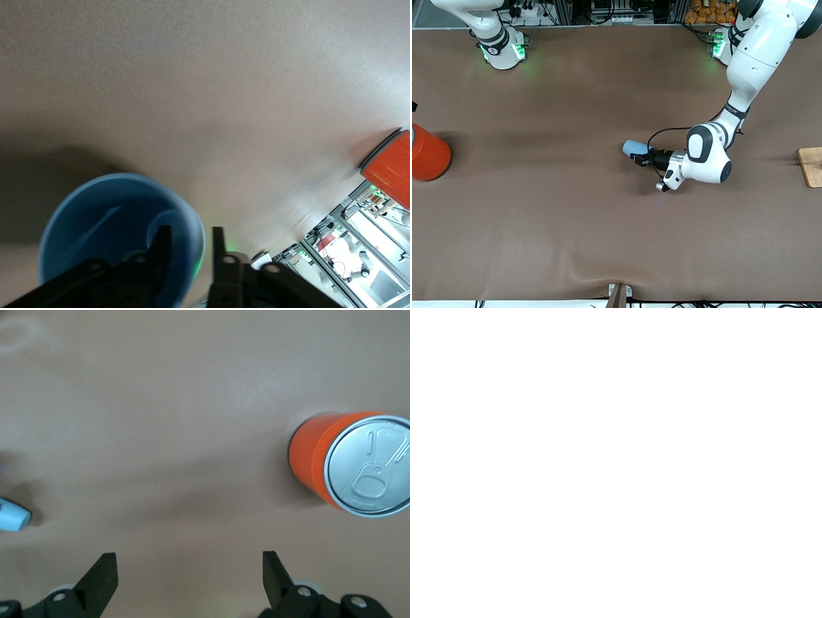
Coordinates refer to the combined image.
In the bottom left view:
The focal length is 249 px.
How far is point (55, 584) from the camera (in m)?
0.73
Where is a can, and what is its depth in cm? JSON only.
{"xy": [359, 464], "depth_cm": 39.0}
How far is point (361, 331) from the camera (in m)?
0.53
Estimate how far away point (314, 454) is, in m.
0.43
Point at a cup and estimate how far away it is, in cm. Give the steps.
Location: (11, 514)
Opposite edges: (15, 503), (15, 531)
Size in the image = 531 - 503 = 28 px
Real size ≈ 7.8 cm
Depth = focal length · real size / size in the image = 249 · 7.8 / 28 = 69.4 cm
